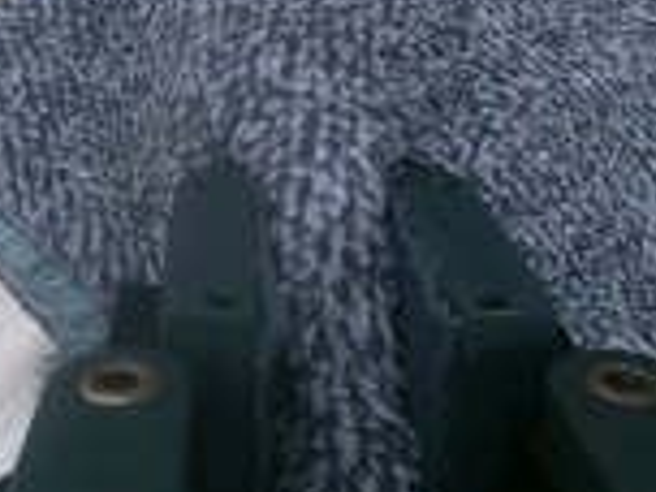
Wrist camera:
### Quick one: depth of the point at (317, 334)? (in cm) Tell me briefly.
It's roughly 8.8 cm from the lens.

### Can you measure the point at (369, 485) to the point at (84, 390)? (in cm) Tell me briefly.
Approximately 2.7 cm.

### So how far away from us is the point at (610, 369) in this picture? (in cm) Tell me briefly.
The point at (610, 369) sits about 7.4 cm away.

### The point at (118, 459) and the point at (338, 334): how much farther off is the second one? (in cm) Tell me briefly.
My estimate is 2.5 cm.

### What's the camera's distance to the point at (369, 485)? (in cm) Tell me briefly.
Looks like 8.2 cm.

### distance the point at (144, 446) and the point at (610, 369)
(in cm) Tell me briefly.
It's about 3.5 cm.

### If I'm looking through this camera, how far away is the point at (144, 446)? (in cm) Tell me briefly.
The camera is 6.3 cm from the point at (144, 446).

